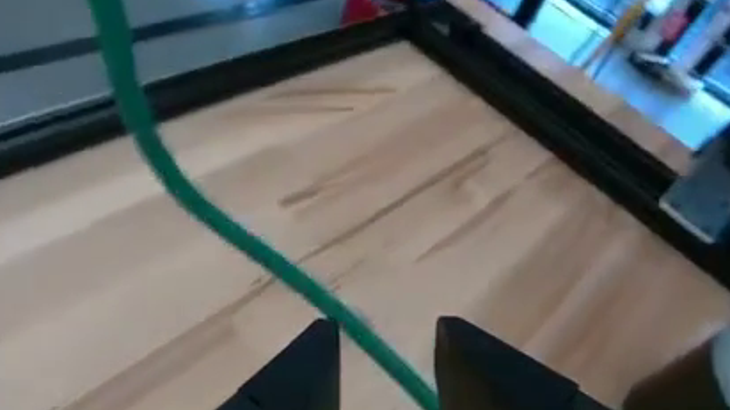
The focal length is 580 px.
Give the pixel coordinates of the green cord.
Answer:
(393, 370)

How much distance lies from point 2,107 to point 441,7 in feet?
4.32

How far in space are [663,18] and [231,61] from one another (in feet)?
9.99

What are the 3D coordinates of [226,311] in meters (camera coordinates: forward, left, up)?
(0.309, 0.077, -0.059)

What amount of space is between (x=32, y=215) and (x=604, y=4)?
3.42 meters

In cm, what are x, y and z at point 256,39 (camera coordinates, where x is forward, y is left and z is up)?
(207.3, 39.1, 58.6)

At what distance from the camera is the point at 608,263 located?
1.488 feet

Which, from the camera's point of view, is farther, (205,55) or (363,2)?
(363,2)

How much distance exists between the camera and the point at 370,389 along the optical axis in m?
0.31

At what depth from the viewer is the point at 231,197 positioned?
0.37m

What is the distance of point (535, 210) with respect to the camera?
1.541ft

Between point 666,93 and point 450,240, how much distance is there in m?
2.93

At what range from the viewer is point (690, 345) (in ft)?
1.38

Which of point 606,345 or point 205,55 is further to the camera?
point 205,55

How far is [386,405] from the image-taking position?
30.2cm

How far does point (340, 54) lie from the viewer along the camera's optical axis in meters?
0.52

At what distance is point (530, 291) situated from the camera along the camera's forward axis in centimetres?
40.3

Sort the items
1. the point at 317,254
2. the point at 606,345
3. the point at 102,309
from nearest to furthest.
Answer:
the point at 102,309, the point at 317,254, the point at 606,345
